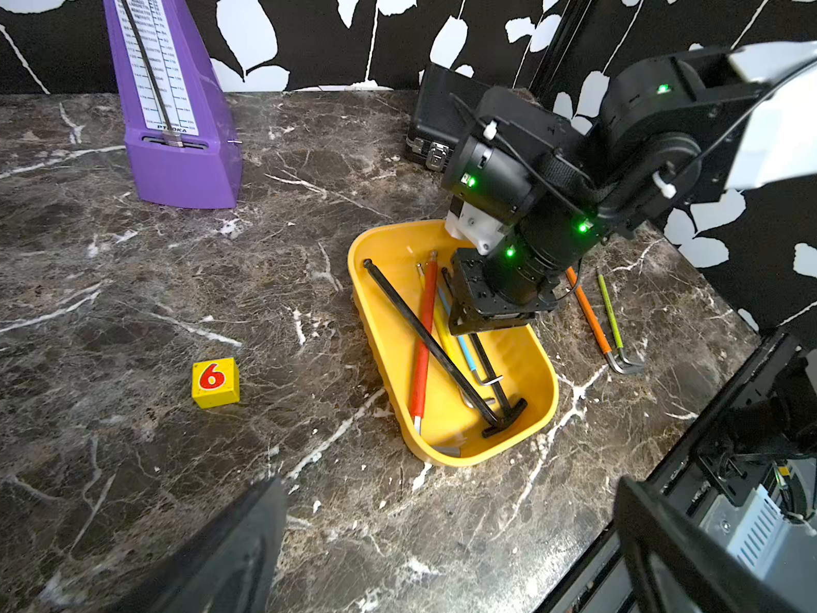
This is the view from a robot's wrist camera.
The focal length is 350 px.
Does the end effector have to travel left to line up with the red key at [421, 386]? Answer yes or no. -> Yes
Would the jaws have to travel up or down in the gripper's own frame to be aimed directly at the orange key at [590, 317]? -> down
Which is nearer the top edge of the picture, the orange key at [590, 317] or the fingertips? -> The orange key at [590, 317]
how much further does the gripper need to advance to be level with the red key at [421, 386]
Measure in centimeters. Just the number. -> 21.0
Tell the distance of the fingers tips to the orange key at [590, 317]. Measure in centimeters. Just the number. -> 43.2
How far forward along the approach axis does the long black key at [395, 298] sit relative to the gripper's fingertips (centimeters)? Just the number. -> 26.0
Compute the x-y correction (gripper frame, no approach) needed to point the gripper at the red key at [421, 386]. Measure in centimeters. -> 3.4 to the left, 14.0 down
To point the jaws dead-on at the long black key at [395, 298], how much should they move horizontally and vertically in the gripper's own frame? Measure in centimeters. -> 6.2 to the left, 7.3 down
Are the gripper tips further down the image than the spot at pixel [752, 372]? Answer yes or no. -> Yes
